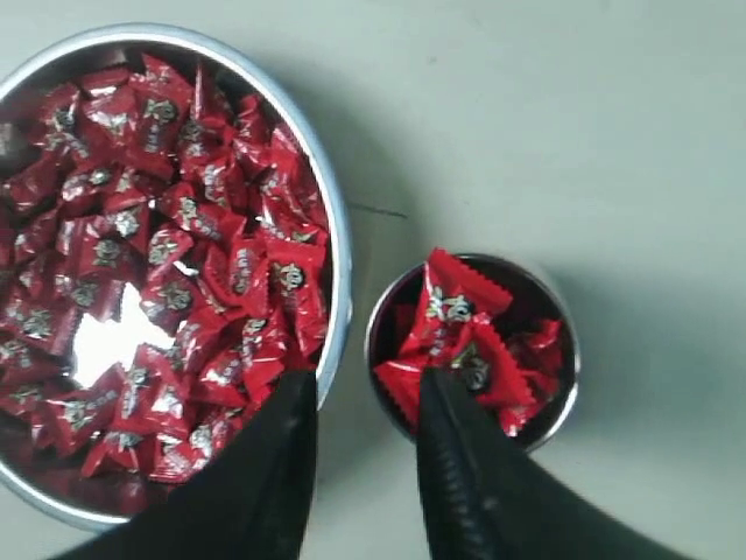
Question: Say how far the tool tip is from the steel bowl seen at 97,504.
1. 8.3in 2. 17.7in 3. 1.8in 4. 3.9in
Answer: 1

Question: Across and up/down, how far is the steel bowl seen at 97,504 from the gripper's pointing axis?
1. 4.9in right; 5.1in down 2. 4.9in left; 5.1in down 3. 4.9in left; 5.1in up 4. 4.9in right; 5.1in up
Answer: 2

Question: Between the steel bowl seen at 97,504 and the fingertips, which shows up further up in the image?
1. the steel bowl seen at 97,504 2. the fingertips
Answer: 2

